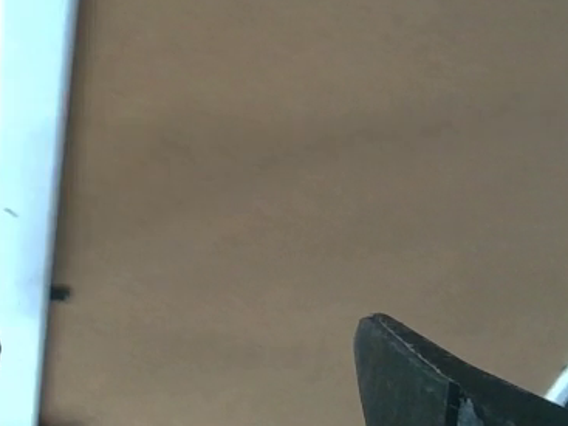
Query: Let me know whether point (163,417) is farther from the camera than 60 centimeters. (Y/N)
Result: N
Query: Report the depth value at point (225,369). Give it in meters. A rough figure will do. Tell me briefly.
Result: The camera sees point (225,369) at a depth of 0.23 meters.
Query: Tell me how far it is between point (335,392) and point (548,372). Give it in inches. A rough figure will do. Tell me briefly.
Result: In the real scene, point (335,392) and point (548,372) are separated by 6 inches, point to point.
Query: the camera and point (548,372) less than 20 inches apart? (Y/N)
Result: Y
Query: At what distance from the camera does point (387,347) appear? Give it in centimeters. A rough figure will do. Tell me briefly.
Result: Seen from the camera, point (387,347) lies at a depth of 13 centimeters.
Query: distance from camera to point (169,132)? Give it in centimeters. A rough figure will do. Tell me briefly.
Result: The range from the camera to point (169,132) is 16 centimeters.
